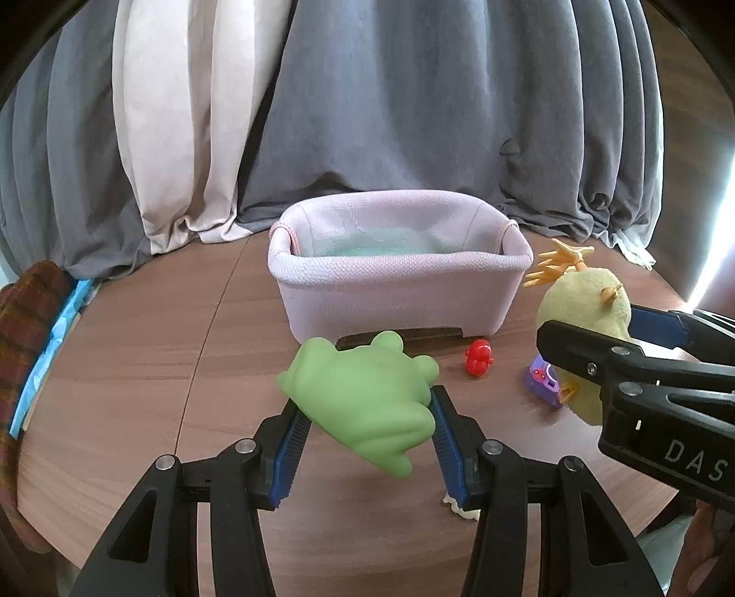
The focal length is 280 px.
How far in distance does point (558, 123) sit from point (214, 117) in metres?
0.577

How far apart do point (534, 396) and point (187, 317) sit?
42.1cm

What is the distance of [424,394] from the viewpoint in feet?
0.306

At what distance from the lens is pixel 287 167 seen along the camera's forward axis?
0.416 m

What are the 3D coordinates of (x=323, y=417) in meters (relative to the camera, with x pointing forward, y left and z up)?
(0.073, 0.012, -0.027)

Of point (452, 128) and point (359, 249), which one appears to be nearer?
point (359, 249)

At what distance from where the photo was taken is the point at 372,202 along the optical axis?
0.302 metres

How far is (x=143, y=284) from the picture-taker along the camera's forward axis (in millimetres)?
396

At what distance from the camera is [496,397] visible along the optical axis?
23.7 centimetres

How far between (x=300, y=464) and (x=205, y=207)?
0.507 metres

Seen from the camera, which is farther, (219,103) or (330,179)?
(330,179)

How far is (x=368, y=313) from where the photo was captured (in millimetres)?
236

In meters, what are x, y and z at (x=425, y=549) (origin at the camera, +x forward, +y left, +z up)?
(0.146, -0.040, -0.161)

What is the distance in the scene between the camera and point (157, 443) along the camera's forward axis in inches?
7.75

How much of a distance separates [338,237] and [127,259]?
473 mm

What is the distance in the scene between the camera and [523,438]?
20.3 centimetres

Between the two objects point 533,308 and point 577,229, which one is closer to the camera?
point 533,308
